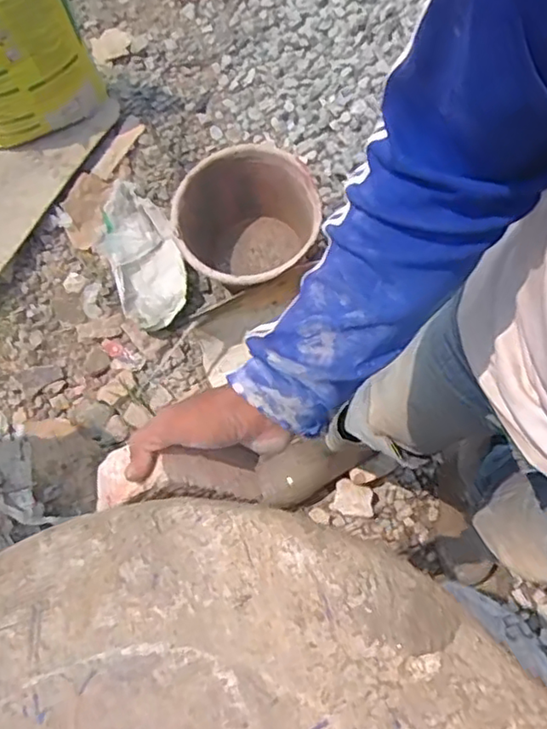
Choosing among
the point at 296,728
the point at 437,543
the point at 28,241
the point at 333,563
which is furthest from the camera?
the point at 28,241

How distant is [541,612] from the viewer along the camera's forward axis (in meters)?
1.205

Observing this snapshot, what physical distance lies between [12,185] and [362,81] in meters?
0.866

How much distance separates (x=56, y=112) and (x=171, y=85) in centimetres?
33.0

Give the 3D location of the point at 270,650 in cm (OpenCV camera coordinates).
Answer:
(-0.4, 16.8, 37.2)

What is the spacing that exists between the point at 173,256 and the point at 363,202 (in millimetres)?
1094

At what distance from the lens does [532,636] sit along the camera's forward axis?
3.914 ft

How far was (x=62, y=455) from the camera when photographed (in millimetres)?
1323

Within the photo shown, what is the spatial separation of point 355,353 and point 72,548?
23.4 cm

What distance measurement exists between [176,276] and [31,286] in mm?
350

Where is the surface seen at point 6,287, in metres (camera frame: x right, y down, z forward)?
(-0.622, -0.180, 1.389)

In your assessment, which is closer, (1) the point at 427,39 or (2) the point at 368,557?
(1) the point at 427,39

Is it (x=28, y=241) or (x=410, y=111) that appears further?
(x=28, y=241)

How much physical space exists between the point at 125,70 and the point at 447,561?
1411mm

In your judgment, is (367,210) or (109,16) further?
(109,16)

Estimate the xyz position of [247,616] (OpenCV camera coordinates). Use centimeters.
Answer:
(-1.7, 15.3, 38.4)

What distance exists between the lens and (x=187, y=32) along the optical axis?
1.668 meters

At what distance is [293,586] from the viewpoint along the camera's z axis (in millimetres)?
391

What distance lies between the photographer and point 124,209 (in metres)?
1.443

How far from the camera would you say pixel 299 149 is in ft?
4.980

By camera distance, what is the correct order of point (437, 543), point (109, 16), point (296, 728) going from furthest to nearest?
point (109, 16), point (437, 543), point (296, 728)

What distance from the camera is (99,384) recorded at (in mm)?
1354

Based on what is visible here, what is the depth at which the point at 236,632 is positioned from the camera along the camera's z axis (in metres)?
0.380
